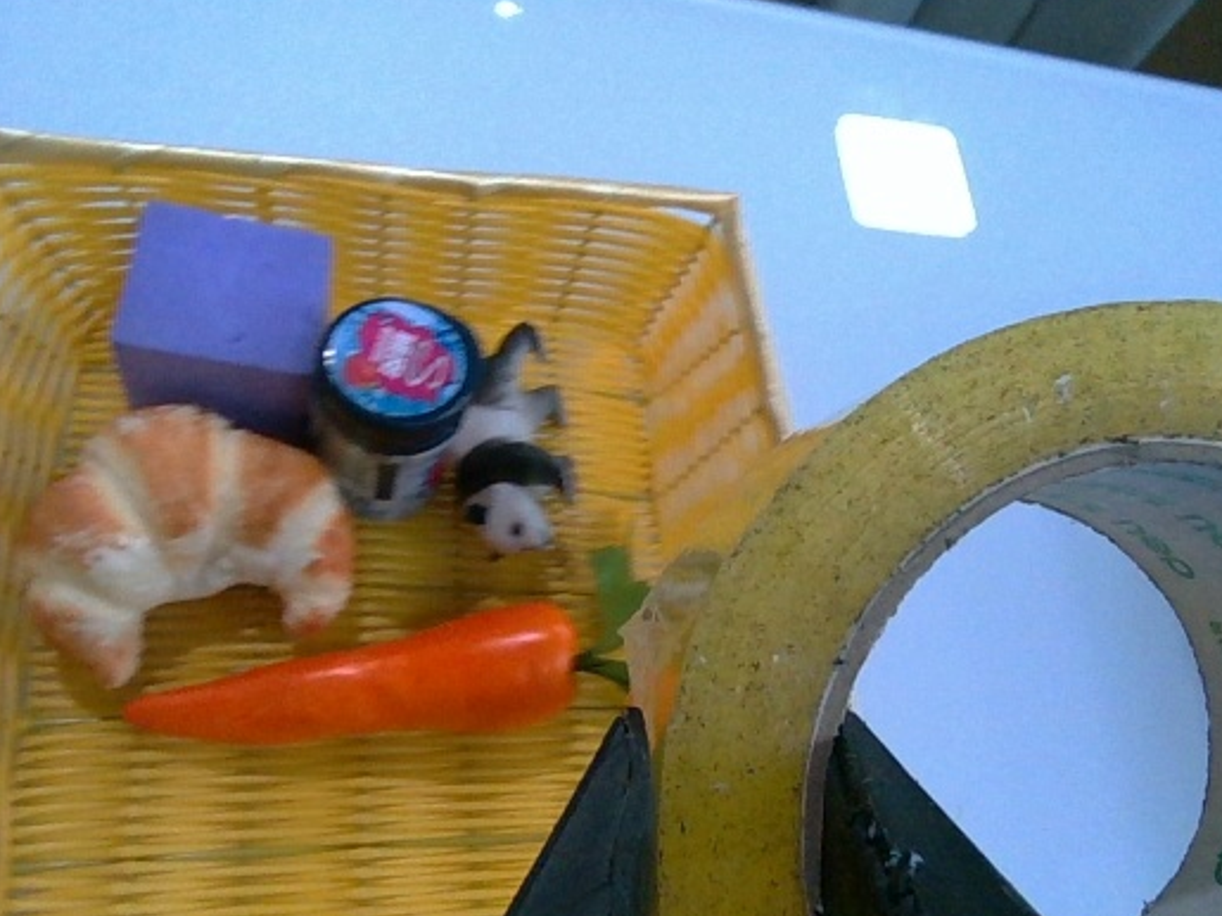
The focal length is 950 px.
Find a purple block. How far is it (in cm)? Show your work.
Position in the image: (224, 319)
Endpoints: (206, 406), (244, 218)
Apparent size = sqrt((244 - 206)^2 + (406 - 218)^2) = 192 px
Real size: about 6.5 cm
Depth = focal length * real size / apparent size = 950 * 6.5 / 192 = 32.2 cm
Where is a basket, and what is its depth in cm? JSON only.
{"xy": [129, 914], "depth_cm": 27.6}
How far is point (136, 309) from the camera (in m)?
0.29
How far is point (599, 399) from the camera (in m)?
0.40
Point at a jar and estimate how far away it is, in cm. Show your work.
Position in the image: (397, 369)
Endpoints: (313, 375), (453, 434)
Apparent size = sqrt((453 - 313)^2 + (434 - 375)^2) = 152 px
Real size: about 4.5 cm
Depth = focal length * real size / apparent size = 950 * 4.5 / 152 = 28.1 cm
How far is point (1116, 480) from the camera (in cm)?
11.4
